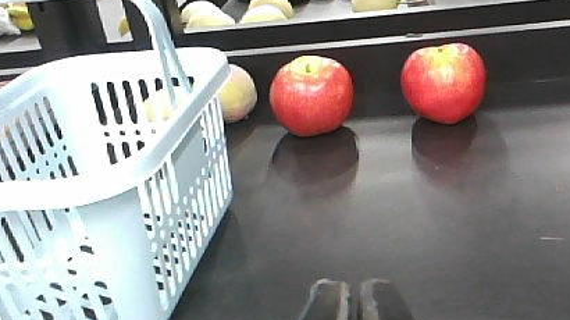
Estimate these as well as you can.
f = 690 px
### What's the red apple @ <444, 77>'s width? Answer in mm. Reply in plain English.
Probably around 97 mm.

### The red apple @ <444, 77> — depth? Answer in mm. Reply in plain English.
That's 765 mm.

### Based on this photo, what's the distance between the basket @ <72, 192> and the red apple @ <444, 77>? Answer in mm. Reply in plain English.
Roughly 450 mm in a straight line.

